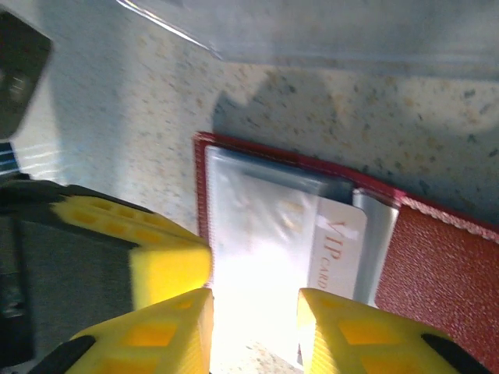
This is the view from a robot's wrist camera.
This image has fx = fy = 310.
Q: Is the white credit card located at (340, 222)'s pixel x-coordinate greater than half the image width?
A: Yes.
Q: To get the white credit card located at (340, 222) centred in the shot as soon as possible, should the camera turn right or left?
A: Right.
